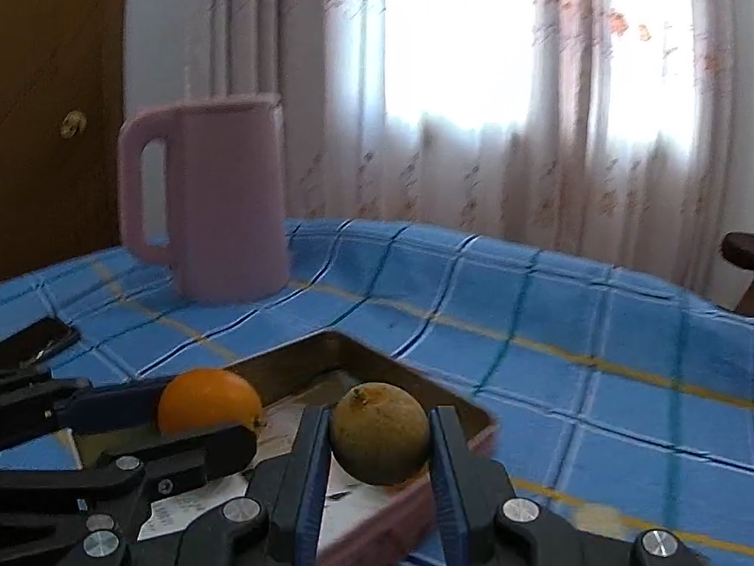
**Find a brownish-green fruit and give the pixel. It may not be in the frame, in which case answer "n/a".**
(381, 435)

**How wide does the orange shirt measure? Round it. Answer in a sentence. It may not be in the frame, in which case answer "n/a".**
n/a

